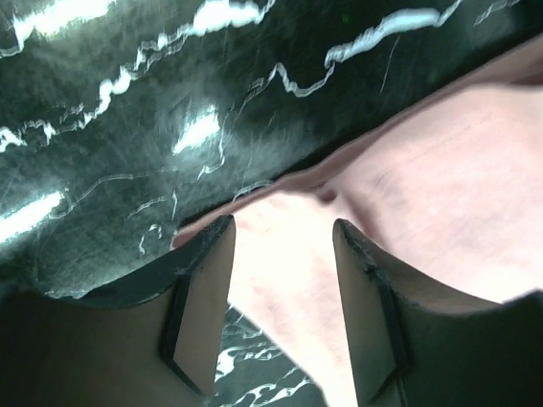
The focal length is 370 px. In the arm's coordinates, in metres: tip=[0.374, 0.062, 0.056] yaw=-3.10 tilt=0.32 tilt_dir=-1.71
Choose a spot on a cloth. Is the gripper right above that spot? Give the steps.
Cloth: pixel (471, 186)
Where the gripper would land: (279, 171)
Error right in the picture ~ 0.097 m
Error up in the picture ~ -0.006 m
Picture right, in the arm's axes = (cos(yaw), sin(yaw)) = (cos(-3.10), sin(-3.10)) = (-0.999, -0.042)
Picture up, in the arm's axes = (-sin(yaw), cos(yaw)) = (0.042, -0.999)
Move = error right * picture right + error up * picture up = 0.097 * (-0.999, -0.042) + (-0.006) * (0.042, -0.999) = (-0.097, 0.002) m
Target = tip + move = (0.374, 0.062) + (-0.097, 0.002) = (0.277, 0.064) m
Length of the move = sqrt((-0.097)**2 + 0.002**2) = 0.097 m
Lined up (within 0.02 m)? 0.097 >= 0.02, so no
